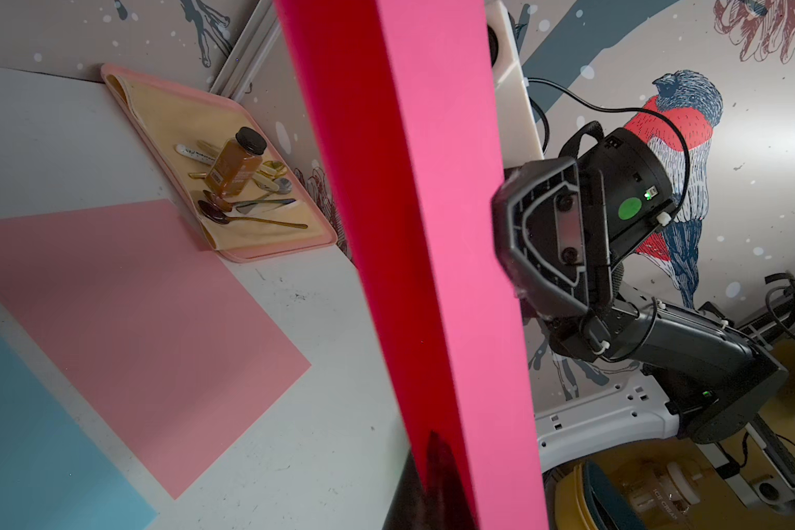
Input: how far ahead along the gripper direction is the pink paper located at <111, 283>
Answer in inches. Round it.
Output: 10 inches.
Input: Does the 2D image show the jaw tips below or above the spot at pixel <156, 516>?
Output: Above.
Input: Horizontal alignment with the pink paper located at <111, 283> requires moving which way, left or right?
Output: Left.
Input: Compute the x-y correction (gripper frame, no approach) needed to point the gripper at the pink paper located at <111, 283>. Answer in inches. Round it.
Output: Left 13 inches, down 4 inches.
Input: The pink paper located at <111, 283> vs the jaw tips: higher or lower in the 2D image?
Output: Higher.
